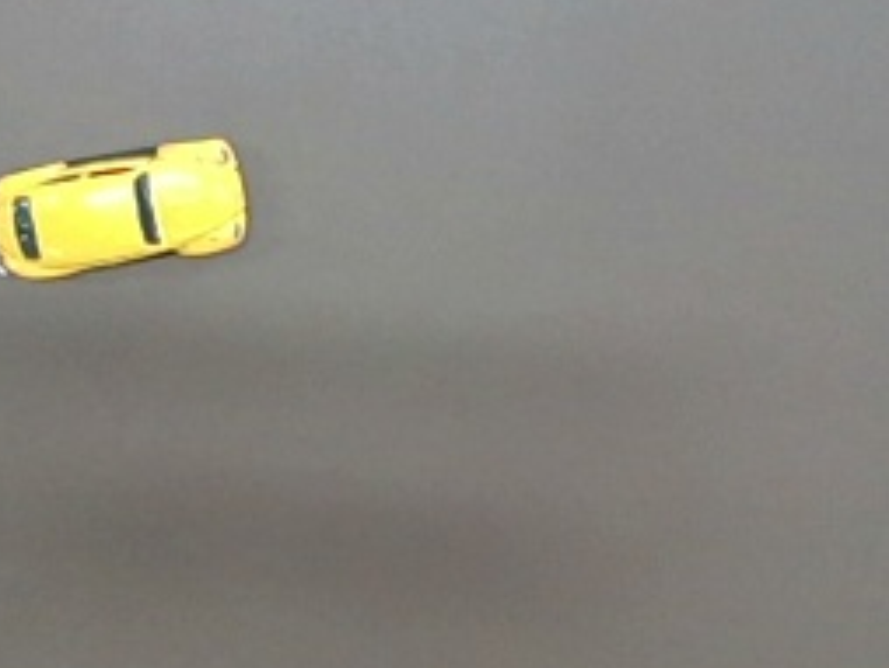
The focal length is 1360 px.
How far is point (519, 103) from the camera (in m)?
0.567
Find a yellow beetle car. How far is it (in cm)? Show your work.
Pixel: (113, 204)
Endpoints: (106, 159), (122, 262)
Apparent span = √((122 - 106)² + (262 - 159)²) = 104 px
Real span ≈ 4.2 cm
Depth = focal length × real span / apparent span = 1360 × 4.2 / 104 = 54.9 cm
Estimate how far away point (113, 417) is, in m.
0.584
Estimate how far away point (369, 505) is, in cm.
59.2
